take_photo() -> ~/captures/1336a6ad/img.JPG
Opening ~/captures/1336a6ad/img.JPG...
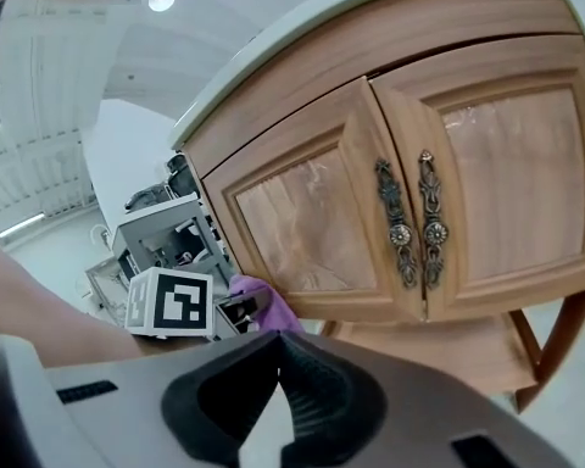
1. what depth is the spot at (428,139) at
0.138 meters
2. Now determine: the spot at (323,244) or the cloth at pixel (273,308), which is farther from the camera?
the cloth at pixel (273,308)
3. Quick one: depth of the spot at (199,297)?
0.166 meters
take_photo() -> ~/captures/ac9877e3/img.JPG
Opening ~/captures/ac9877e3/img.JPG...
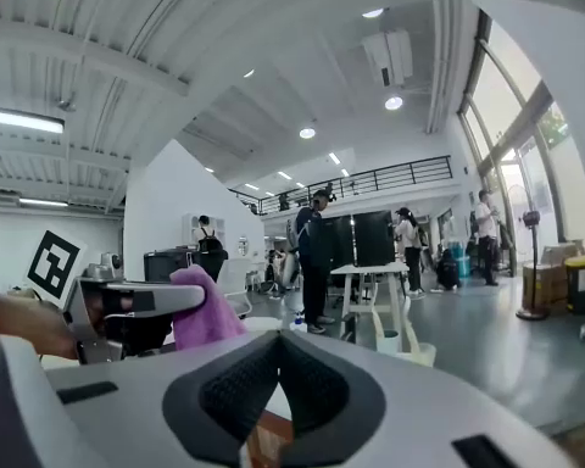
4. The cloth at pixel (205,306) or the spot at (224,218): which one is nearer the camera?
the cloth at pixel (205,306)
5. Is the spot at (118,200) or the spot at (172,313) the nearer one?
the spot at (172,313)
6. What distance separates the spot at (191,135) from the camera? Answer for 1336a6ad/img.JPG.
0.256 meters
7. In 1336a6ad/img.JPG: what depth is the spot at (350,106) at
0.156 meters
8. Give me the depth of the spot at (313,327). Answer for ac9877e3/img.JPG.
1.951 meters
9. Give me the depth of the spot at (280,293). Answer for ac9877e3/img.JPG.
4.259 meters
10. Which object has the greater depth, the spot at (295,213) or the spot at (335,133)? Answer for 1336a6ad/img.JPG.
the spot at (295,213)
